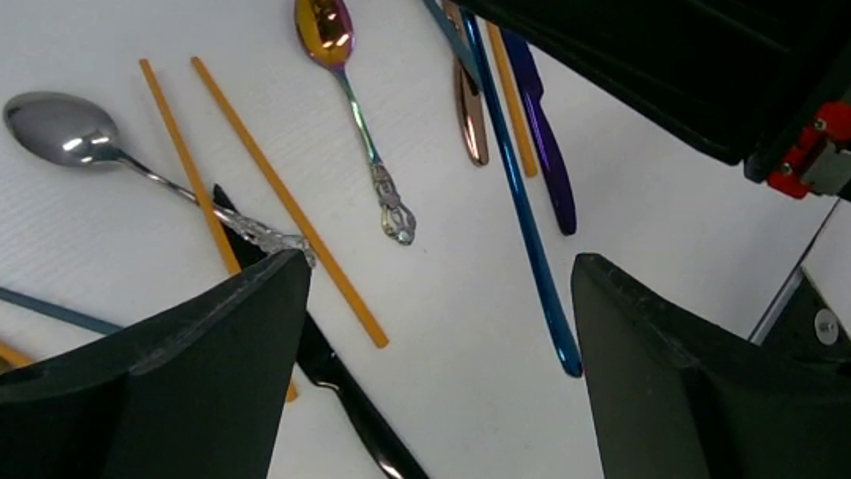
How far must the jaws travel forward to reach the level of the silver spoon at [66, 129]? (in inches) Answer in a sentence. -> The forward distance from the fingertips along the gripper's axis to the silver spoon at [66, 129] is 4.8 inches.
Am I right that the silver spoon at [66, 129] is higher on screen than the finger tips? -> Yes.
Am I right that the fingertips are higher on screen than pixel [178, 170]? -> No.
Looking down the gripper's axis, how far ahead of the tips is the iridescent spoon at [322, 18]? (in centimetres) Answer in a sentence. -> In the gripper's forward direction, the gap from the tips to the iridescent spoon at [322, 18] measures 21.5 centimetres.
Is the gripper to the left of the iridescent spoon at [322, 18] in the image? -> no
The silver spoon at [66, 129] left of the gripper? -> yes
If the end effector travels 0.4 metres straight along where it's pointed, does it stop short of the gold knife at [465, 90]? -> no
